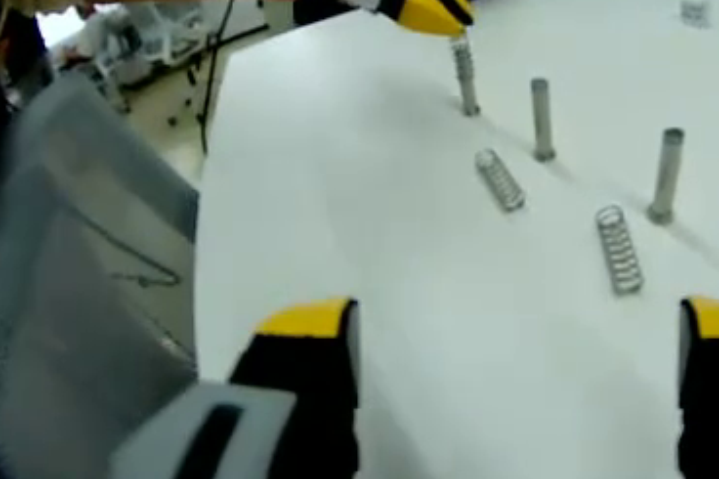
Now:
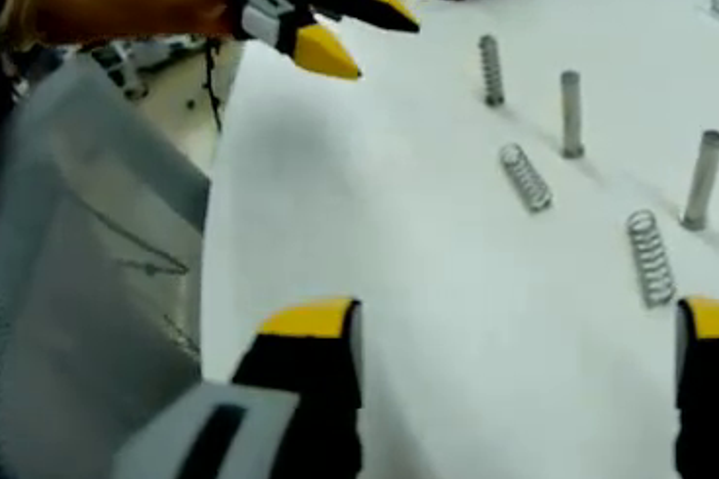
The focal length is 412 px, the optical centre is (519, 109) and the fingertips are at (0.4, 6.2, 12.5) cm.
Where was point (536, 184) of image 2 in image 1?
[510, 186]
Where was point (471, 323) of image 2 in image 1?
[452, 319]
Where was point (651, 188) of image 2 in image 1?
[620, 187]
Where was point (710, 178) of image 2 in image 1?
[673, 174]
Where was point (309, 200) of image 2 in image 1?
[296, 205]
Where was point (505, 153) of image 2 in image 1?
[480, 158]
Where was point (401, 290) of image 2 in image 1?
[382, 291]
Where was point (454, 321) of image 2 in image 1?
[435, 318]
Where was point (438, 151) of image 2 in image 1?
[416, 157]
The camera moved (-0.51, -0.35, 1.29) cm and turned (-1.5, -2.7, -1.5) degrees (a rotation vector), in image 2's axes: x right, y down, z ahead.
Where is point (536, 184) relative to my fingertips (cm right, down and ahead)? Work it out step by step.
Match in image 1: (510, 186)
Lens distortion: small
With the camera's turn undone = (510, 186) rotated by (1.5, 2.7, 1.5) degrees = (528, 175)
Parallax in y = 175 - 184 = -9 px, too small to triangulate
Depth ≈ 23.5 cm
Right of the camera = (x - centre x) * depth / focal length = (536 - 519) * 23.5 / 412 = 1.0 cm
Down from the camera = (y - centre y) * depth / focal length = (184 - 109) * 23.5 / 412 = 4.3 cm
From the fingertips = (right, down, depth) - fingertips = (1.0, 4.3, 23.5) - (0.4, 6.2, 12.5) = (0.6, -1.9, 11.0) cm
Between the fingers? no
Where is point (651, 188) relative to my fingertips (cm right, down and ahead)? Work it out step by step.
Match in image 1: (620, 187)
Lens distortion: too large to triangulate
Depth ≈ 23.5 cm
Right of the camera ≈ 7.9 cm
Down from the camera ≈ 4.7 cm
From the fingertips = (right, down, depth) - fingertips = (7.9, 4.7, 23.5) - (0.4, 6.2, 12.5) = (7.5, -1.5, 11.0) cm
Between the fingers? no
